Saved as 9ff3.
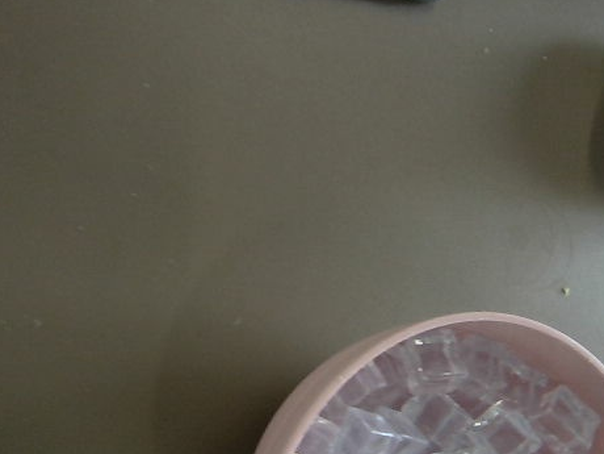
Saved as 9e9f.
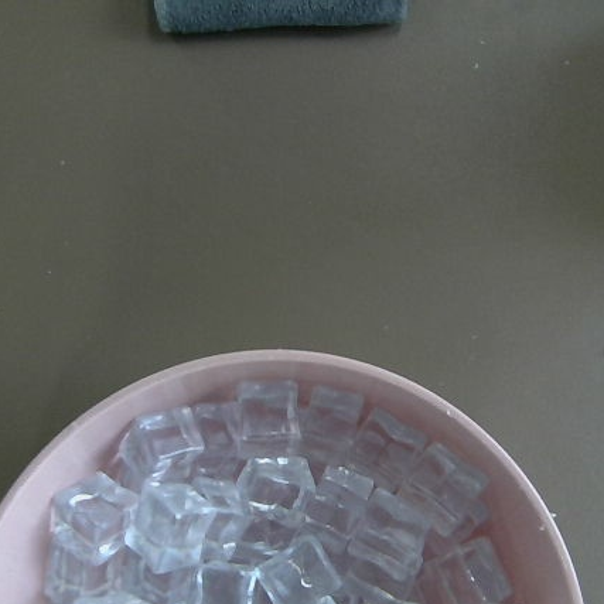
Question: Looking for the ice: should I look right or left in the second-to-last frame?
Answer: Right.

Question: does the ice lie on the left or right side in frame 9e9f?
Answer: Left.

